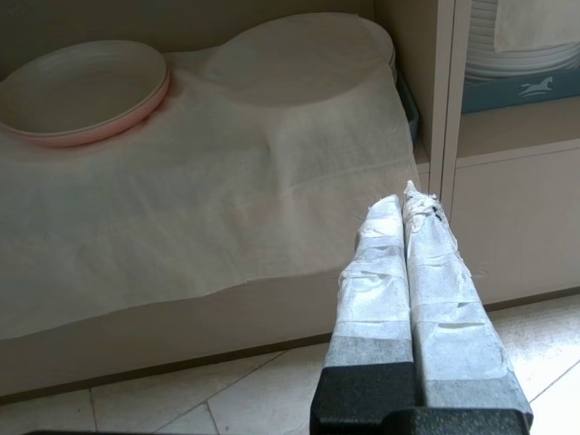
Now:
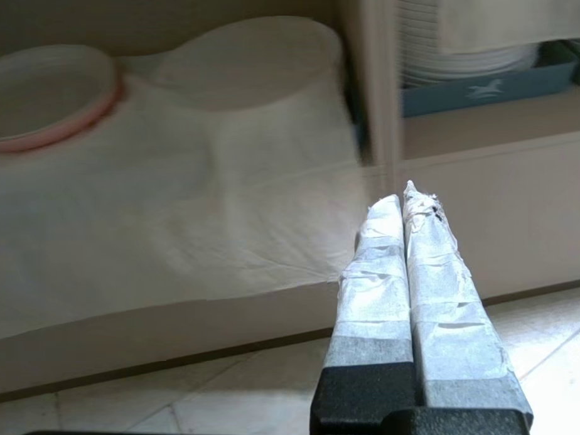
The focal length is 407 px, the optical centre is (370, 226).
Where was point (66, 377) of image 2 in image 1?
[100, 373]
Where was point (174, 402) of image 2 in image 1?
[209, 399]
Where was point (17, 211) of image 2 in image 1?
[75, 205]
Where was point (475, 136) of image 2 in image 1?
[528, 134]
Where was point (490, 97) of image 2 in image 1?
[540, 95]
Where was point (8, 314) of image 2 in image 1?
[57, 309]
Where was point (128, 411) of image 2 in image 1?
[163, 408]
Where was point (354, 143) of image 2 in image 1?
[410, 140]
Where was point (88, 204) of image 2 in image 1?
[145, 199]
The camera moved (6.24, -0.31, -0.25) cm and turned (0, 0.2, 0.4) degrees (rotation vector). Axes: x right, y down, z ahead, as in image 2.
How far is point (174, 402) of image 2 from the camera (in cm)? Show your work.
Match in image 1: (209, 399)
Lens distortion: small
Corrected for the turn = (209, 399) rotated by (0, -0.2, -0.4) degrees = (209, 400)
Disparity in x = 209 - 174 = 35 px
Pixels from centre = 209 - 370 = -161 px
Depth = (focal length * move right - pixels from centre * move ahead) / disparity = (407 * 6.24 - (-161) * (-0.25)) / 35 = (2539.68 - 40.25) / 35 = 2499.43 / 35 = 71.4 cm
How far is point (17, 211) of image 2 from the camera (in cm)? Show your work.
Match in image 1: (75, 205)
Lens distortion: small
Corrected for the turn = (75, 205) rotated by (0, -0.2, -0.4) degrees = (73, 207)
Disparity in x = 73 - 17 = 56 px
Pixels from centre = 73 - 370 = -297 px
Depth = (focal length * move right - pixels from centre * move ahead) / disparity = (407 * 6.24 - (-297) * (-0.25)) / 56 = (2539.68 - 74.25) / 56 = 2465.43 / 56 = 44.0 cm
